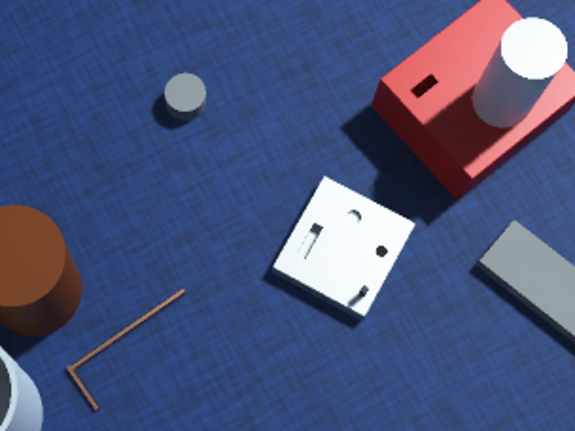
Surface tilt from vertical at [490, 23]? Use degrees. 90
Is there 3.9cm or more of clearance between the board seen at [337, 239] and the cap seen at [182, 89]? yep
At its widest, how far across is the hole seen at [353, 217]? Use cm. 0.9
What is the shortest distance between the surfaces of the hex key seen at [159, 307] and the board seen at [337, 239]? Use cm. 4.9
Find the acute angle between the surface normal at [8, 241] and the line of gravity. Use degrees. 0
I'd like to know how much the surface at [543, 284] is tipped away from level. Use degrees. 0
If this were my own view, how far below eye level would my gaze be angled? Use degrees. 73
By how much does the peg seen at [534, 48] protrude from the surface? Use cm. 6.6
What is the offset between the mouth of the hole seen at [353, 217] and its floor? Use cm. 0.3
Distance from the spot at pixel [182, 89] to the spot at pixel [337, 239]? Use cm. 12.3
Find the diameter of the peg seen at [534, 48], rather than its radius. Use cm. 3.2
